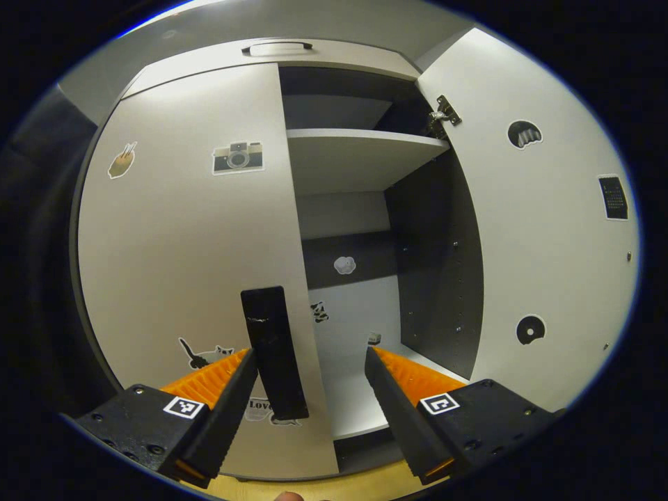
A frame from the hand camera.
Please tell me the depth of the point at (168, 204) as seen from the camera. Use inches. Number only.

6.1

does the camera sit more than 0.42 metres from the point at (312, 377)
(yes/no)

no

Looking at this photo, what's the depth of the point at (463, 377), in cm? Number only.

28.7

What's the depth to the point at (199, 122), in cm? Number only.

16.5

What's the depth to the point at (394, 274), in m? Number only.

0.534

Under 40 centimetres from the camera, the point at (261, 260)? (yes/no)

yes

